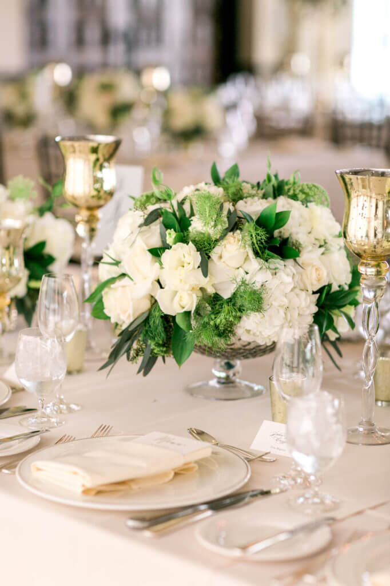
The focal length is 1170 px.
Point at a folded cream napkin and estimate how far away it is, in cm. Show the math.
Location: (121, 463)
Edges: (35, 474), (211, 451)
Size in pixels = √((211 − 35)² + (474 − 451)²) = 177 px
Real size ≈ 20.8 cm
Depth = focal length × real size ÷ size in pixels = 1170 × 20.8 ÷ 177 = 137.5 cm
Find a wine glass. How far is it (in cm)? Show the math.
Location: (297, 376)
Edges: (290, 487), (300, 328)
Size in pixels = √((300 − 290)² + (487 − 328)²) = 159 px
Real size ≈ 19.6 cm
Depth = focal length × real size ÷ size in pixels = 1170 × 19.6 ÷ 159 = 144.2 cm
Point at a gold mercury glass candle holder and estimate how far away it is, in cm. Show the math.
Location: (89, 200)
Edges: (87, 349), (89, 135)
Size in pixels = √((89 − 87)² + (349 − 135)²) = 214 px
Real size ≈ 37.4 cm
Depth = focal length × real size ÷ size in pixels = 1170 × 37.4 ÷ 214 = 204.5 cm
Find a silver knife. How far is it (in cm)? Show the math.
Location: (198, 510)
Edges: (128, 527), (284, 489)
Size in pixels = √((284 − 128)² + (527 − 489)²) = 161 px
Real size ≈ 18.1 cm
Depth = focal length × real size ÷ size in pixels = 1170 × 18.1 ÷ 161 = 131.5 cm
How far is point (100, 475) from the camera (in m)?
1.333
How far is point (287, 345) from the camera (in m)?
1.434
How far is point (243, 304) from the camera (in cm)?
163.3
